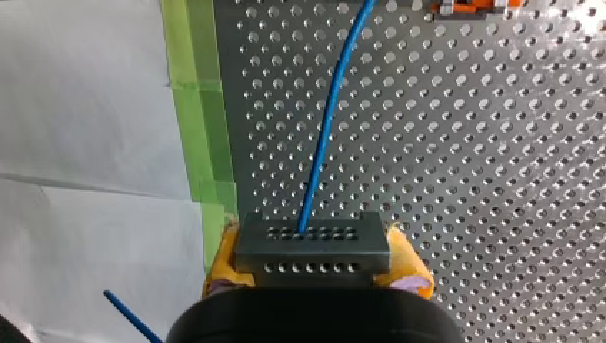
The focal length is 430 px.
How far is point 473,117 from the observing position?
37.6 centimetres

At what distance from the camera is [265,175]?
431 millimetres

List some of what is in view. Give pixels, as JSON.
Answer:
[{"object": "connector", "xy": [312, 247]}, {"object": "blue cable", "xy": [329, 120]}]

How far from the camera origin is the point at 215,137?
0.42 m

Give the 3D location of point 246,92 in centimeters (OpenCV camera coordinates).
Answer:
(-5.5, -8.6, 40.3)

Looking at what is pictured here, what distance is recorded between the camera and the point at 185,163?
0.44 m

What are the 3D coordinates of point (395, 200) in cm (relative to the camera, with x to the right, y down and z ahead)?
(8.8, 1.7, 41.8)

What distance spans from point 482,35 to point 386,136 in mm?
112

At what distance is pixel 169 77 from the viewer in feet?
1.35

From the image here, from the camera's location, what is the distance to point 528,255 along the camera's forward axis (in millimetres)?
413

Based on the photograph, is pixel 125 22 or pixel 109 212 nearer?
pixel 125 22

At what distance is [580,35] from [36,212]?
0.58m

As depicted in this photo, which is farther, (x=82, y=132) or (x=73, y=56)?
(x=82, y=132)

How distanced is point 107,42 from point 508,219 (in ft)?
1.35

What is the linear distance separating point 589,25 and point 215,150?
33.8 centimetres

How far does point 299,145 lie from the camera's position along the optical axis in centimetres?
41.4

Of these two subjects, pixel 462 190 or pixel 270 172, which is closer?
pixel 462 190

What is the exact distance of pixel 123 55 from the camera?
411 mm
